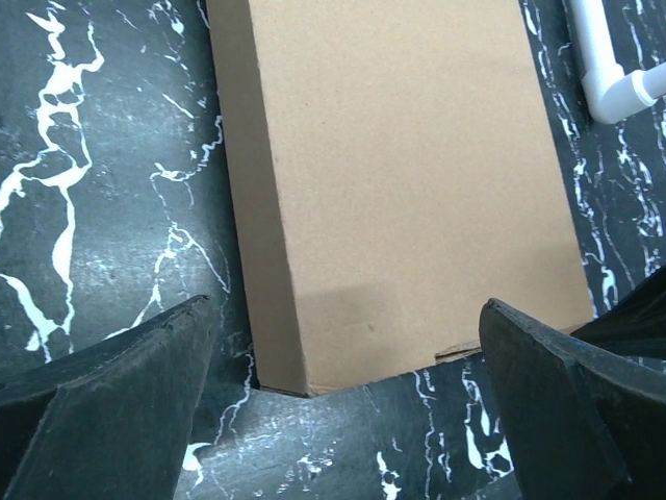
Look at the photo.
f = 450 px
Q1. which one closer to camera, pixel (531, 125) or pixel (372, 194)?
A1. pixel (372, 194)

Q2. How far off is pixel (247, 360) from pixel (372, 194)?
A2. about 9.9 cm

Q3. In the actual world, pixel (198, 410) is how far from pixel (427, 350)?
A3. about 10.5 cm

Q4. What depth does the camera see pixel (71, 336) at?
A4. about 18.5 cm

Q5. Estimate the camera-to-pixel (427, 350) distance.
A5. about 19.0 cm

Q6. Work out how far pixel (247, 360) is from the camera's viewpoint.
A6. about 21.6 cm

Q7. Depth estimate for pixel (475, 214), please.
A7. about 22.0 cm

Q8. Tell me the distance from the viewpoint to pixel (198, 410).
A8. about 20.1 cm

